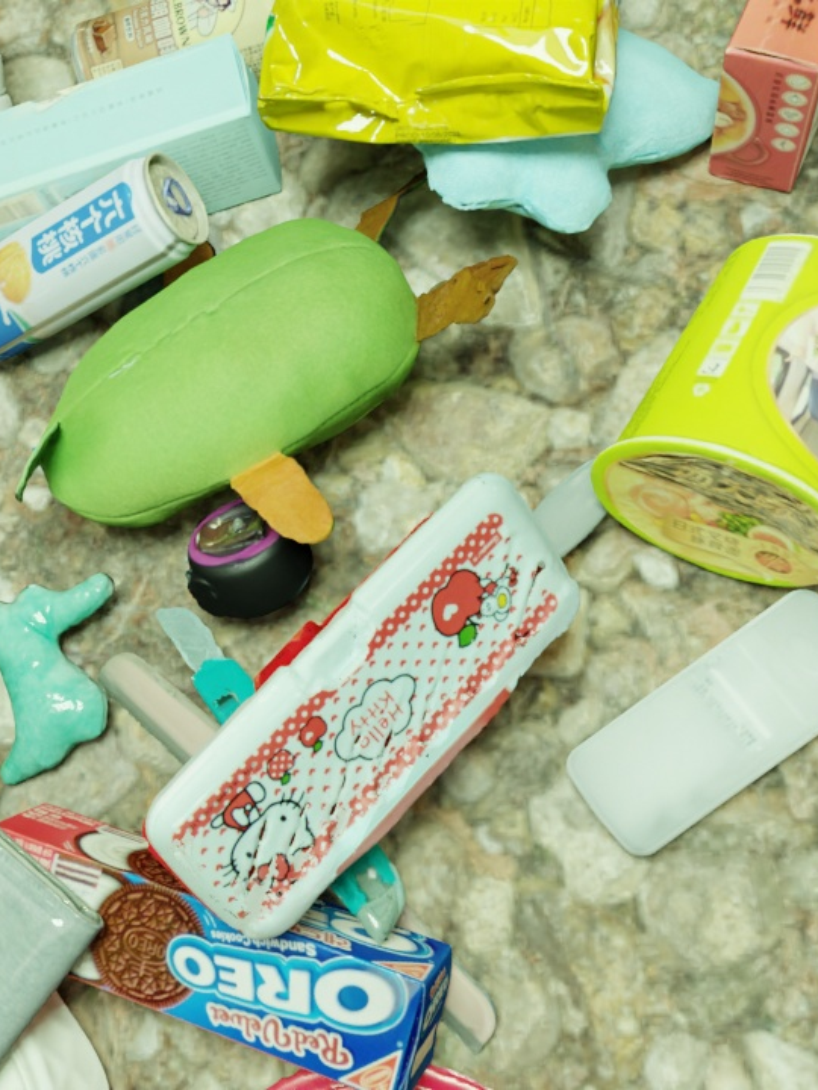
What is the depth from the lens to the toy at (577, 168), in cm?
66.3
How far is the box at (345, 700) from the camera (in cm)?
55.5
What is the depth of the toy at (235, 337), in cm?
65.9
